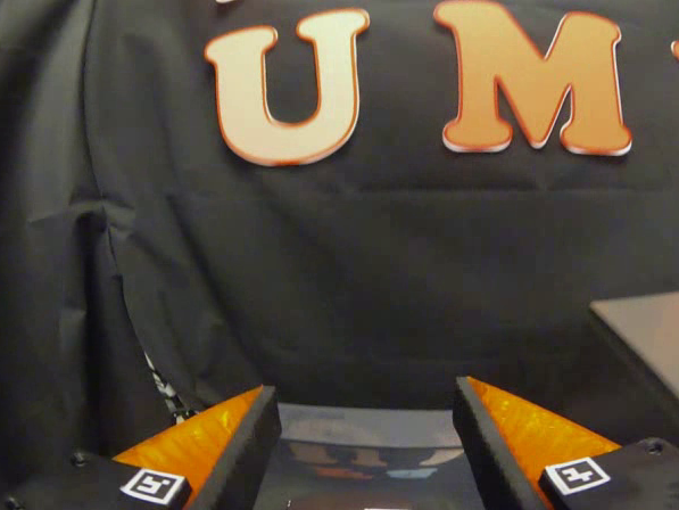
the spot at (121, 370) depth estimate ... 717 mm
sensor-to-spot at (328, 363) distance ... 837 mm
camera depth of the spot at (636, 428) ... 192 mm
the spot at (142, 364) depth ... 761 mm
